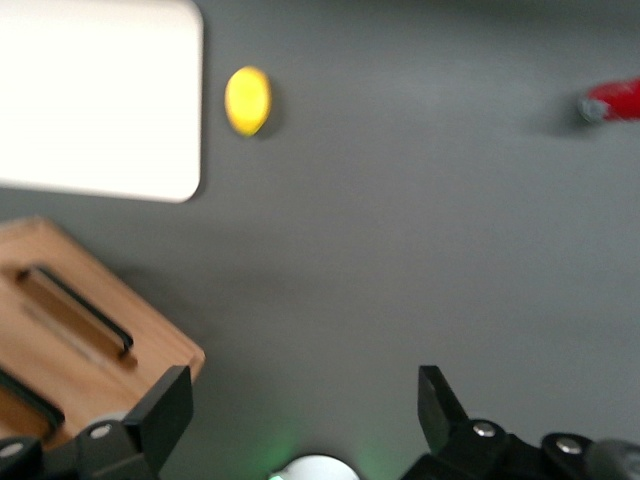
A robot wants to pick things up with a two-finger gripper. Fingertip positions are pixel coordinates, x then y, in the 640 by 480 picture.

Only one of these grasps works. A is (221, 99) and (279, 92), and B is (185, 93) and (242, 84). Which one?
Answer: A

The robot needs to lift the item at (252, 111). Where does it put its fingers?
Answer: [[224, 103], [277, 103]]

